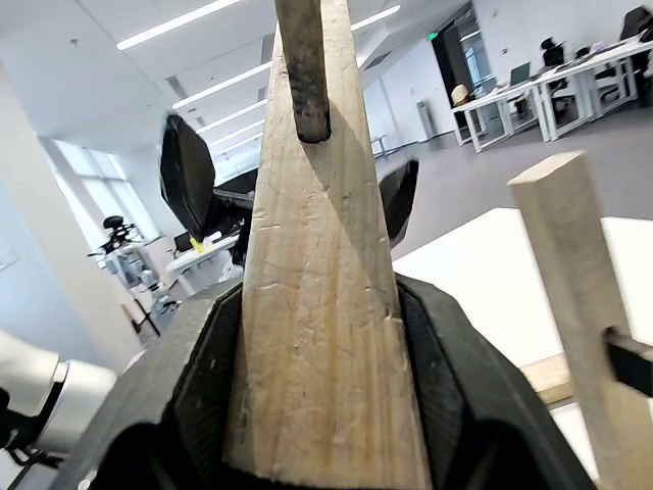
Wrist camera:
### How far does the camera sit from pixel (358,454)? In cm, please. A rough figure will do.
about 6cm

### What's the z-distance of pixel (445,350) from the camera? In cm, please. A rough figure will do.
about 6cm

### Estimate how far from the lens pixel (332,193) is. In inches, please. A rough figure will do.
about 4in

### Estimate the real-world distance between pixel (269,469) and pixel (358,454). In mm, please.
about 18mm

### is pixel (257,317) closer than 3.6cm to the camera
no

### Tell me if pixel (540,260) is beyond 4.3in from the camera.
yes

